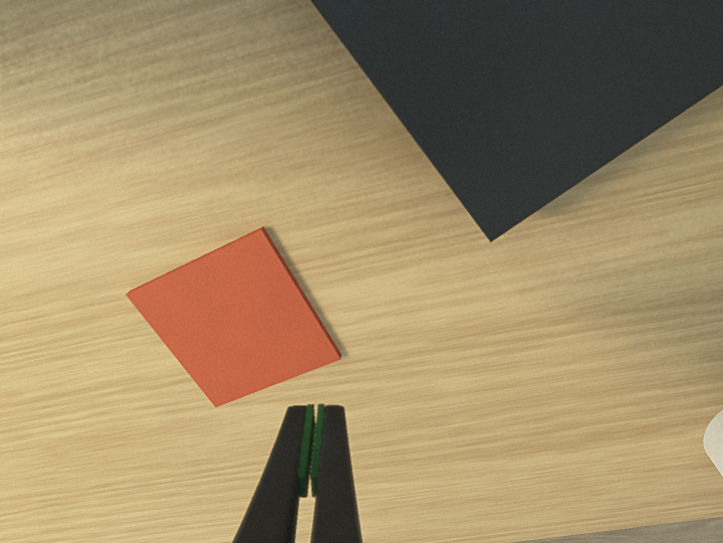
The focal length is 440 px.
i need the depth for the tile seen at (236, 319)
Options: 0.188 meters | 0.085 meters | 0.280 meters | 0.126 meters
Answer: 0.188 meters
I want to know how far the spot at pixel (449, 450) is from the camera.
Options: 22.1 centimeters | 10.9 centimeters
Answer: 22.1 centimeters
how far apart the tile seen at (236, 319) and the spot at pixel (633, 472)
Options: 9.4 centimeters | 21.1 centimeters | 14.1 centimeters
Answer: 21.1 centimeters
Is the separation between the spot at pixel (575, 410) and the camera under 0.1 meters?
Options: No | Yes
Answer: No
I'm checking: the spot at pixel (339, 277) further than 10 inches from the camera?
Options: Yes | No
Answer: No
